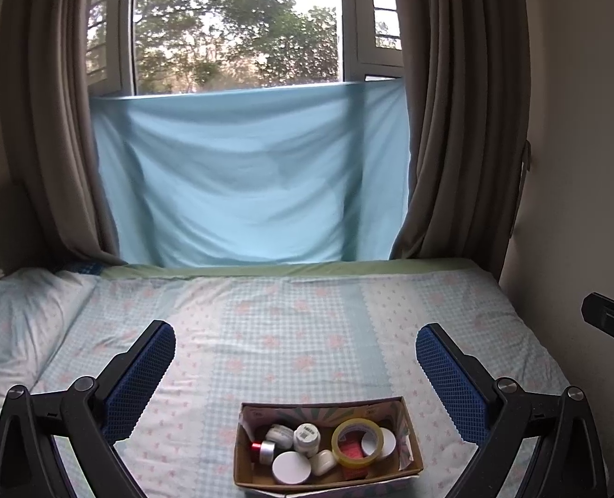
Guess how far the spot at [507, 314] is from the lens. In cm, please. Return JSON.

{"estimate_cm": 74.8}

Give the depth of the spot at [295, 131] relative to the camera. In cm, please. Return JSON.

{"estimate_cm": 98.9}

Which is the closer of the two, the spot at [114, 220] or the spot at [445, 426]? Return JSON.

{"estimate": "spot at [445, 426]"}

Check: the spot at [382, 18] nearer than 200 cm to camera? Return JSON.

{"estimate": true}

Is the gap between the camera and the spot at [489, 107] smaller than 30 cm? Return JSON.

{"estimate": false}

Is the spot at [376, 388] at less than 30 cm from the camera? Return JSON.

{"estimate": false}

